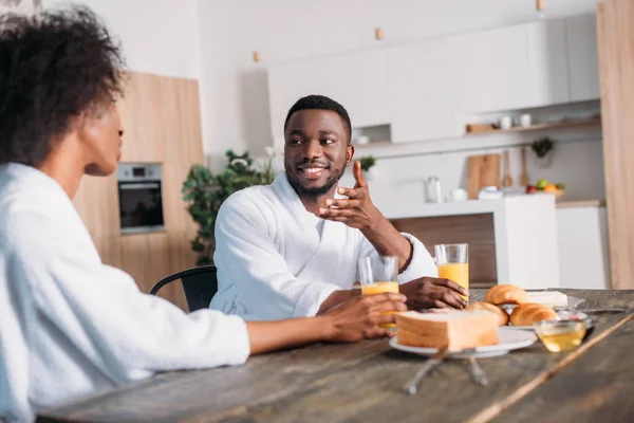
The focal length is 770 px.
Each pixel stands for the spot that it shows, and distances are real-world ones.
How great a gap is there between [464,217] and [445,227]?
0.44 ft

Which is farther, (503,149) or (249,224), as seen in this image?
(503,149)

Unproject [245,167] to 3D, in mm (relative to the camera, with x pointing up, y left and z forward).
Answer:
(365, 594, 6414)

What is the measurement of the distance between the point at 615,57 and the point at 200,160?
3496 mm

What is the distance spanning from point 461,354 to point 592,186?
4.80 m

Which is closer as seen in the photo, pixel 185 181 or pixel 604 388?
pixel 604 388

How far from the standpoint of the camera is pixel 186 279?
2.33 meters

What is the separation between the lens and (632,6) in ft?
16.0

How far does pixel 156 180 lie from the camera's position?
20.5 feet

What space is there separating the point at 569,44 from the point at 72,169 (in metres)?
4.78

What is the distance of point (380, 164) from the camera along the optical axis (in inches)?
253

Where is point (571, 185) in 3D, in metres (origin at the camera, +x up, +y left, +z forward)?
(0.19, -1.88, 5.69)

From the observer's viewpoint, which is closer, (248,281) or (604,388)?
(604,388)

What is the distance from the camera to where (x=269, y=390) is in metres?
1.05

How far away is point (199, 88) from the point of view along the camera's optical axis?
7.20m

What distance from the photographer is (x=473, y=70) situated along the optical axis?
569cm

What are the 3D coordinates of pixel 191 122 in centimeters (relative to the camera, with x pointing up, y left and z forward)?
(78, 109, 670)

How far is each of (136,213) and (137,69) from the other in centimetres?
129

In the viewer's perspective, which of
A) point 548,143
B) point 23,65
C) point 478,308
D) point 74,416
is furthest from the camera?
point 548,143

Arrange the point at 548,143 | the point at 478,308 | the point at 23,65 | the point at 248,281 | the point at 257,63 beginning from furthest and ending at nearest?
the point at 257,63 → the point at 548,143 → the point at 248,281 → the point at 478,308 → the point at 23,65

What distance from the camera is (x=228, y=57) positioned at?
7180 millimetres

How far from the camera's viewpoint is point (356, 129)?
6.48 meters

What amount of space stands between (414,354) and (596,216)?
4.30 meters
